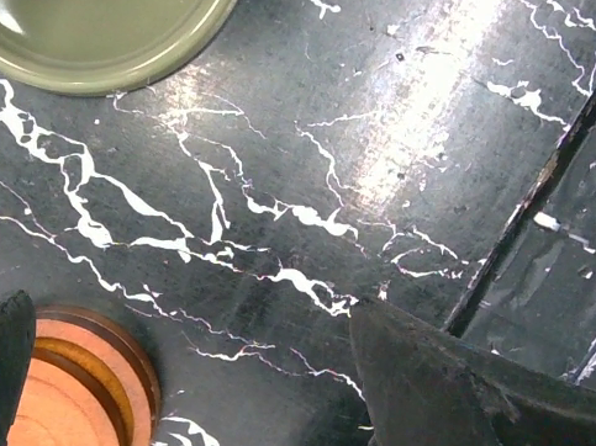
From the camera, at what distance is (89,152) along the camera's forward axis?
26.3 centimetres

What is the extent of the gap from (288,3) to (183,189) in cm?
10.4

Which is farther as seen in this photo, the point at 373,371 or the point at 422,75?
the point at 422,75

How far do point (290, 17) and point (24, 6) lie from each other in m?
0.129

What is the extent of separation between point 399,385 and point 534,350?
0.212 meters

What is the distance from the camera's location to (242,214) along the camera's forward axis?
275mm

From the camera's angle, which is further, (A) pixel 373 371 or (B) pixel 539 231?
(B) pixel 539 231

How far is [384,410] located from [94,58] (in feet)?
0.683

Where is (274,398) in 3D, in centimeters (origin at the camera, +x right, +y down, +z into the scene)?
(-1.3, 9.6, 29.2)

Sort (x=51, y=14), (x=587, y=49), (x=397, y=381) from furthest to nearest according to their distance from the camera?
1. (x=587, y=49)
2. (x=51, y=14)
3. (x=397, y=381)

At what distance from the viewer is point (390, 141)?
0.276 m

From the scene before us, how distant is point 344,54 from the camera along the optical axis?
26.7 cm

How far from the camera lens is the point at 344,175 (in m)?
0.277

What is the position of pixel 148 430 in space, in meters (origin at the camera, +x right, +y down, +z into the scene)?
(-0.077, 0.107, 0.264)

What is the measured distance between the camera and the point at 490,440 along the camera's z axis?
0.084 m

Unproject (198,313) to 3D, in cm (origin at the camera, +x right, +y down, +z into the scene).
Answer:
(-5.4, 4.9, 28.1)

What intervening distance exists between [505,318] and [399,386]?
0.199m

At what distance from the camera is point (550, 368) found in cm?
30.3

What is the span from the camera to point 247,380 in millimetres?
289

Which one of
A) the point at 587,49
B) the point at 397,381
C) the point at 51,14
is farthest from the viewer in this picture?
the point at 587,49

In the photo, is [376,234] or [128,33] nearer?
[128,33]

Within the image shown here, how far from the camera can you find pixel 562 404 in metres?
0.077

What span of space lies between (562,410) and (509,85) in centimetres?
23.2
